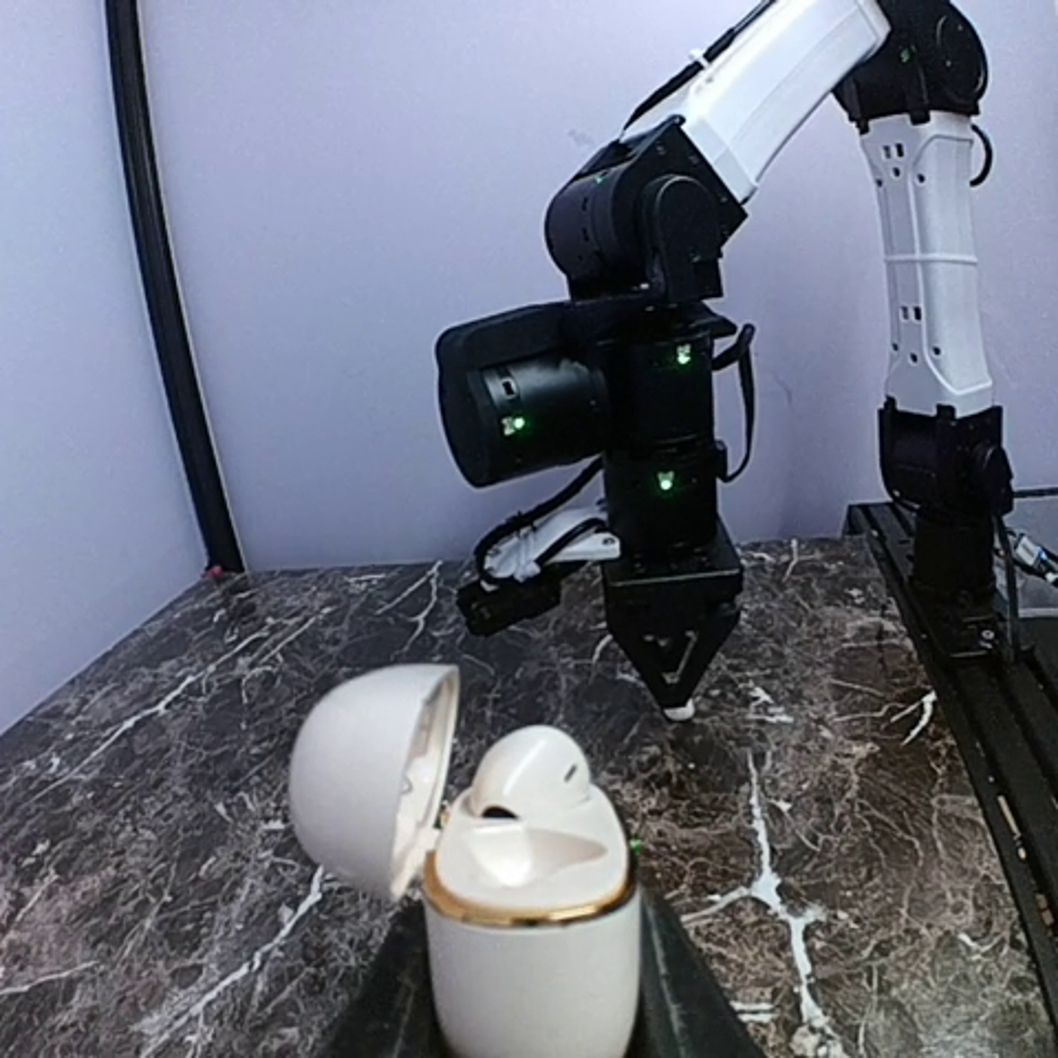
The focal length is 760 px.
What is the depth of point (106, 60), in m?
0.69
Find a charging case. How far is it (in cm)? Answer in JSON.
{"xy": [530, 893], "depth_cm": 6.4}
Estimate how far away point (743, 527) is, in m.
0.75
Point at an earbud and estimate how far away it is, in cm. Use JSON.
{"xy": [534, 772], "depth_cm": 9.2}
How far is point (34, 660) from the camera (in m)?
0.61
